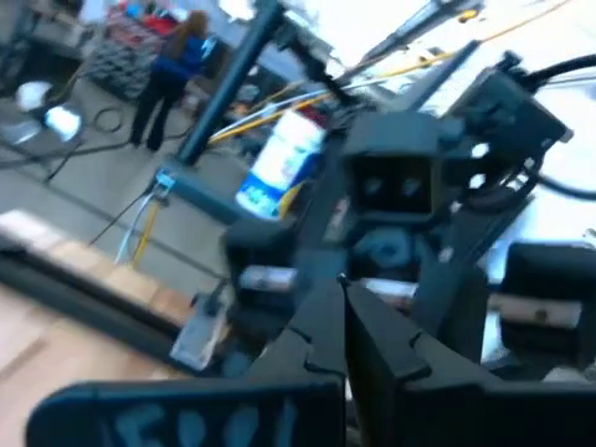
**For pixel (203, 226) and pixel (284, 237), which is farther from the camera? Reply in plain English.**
Pixel (203, 226) sits farther back.

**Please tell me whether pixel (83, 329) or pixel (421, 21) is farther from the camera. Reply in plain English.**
Pixel (421, 21) sits farther back.

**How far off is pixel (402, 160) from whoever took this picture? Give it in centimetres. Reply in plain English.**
It's 18.7 centimeters away.

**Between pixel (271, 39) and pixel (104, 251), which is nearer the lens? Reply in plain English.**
Should be pixel (271, 39).

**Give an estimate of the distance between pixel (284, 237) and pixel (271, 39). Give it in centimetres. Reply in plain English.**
I get 73.4 centimeters.

